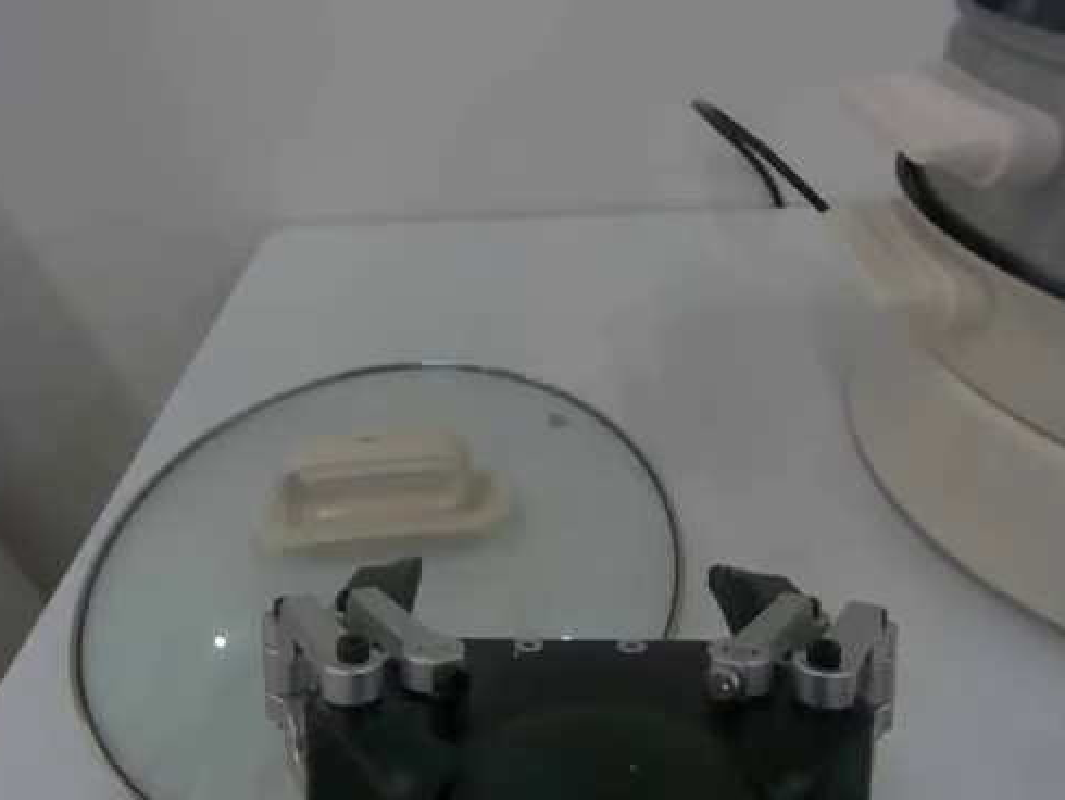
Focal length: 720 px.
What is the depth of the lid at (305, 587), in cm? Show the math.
True span ≈ 27.8 cm
Opposite edges: (75, 688), (630, 445)
Span in the image = sqrt((630 - 75)^2 + (688 - 445)^2) = 606 px
Depth = focal length * true span / span in the image = 720 * 27.8 / 606 = 33.0 cm
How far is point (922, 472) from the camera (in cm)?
33.0
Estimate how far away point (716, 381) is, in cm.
44.5
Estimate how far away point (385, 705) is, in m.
0.141
